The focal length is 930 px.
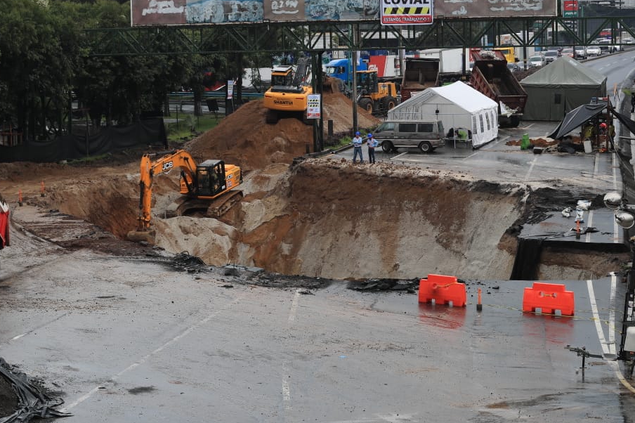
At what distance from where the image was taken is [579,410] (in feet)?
50.5

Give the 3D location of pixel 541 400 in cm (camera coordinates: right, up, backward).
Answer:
(391, -329, -1610)

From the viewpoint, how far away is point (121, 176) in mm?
45958

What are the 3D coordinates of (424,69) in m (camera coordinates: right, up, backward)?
(7.21, 9.53, -62.35)

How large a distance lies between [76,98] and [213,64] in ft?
69.7

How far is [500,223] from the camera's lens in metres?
34.2

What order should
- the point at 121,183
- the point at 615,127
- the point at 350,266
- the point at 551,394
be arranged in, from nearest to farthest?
the point at 551,394 → the point at 350,266 → the point at 121,183 → the point at 615,127

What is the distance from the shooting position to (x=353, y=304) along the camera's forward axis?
24500 millimetres

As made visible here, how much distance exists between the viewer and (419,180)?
38.4m

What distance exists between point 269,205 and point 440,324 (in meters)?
21.6

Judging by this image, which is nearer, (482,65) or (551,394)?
(551,394)

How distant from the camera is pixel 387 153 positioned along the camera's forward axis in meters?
46.7

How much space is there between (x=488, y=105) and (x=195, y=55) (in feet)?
76.7

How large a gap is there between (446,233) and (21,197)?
17389 mm

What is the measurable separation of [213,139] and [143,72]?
19.2 ft

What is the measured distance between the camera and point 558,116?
196 ft

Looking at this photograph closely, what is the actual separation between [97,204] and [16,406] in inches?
1057

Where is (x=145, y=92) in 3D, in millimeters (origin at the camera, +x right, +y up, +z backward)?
(-10826, 7509, -58802)

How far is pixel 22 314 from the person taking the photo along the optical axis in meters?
22.3

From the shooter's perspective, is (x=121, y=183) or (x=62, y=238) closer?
(x=62, y=238)

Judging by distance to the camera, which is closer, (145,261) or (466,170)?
(145,261)

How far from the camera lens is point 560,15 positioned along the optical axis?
147ft

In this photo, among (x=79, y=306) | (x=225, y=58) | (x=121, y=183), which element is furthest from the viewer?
(x=225, y=58)
